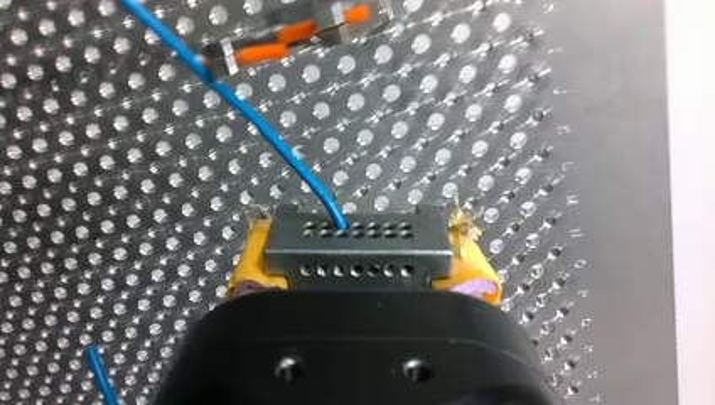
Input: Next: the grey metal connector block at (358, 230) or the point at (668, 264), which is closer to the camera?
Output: grey metal connector block at (358, 230)
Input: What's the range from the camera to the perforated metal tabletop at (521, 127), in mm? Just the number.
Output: 266
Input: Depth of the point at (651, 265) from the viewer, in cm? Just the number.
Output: 28.5
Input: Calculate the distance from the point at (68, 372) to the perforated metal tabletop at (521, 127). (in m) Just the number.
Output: 0.375
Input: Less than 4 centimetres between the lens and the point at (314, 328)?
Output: nope
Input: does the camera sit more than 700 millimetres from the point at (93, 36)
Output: nope
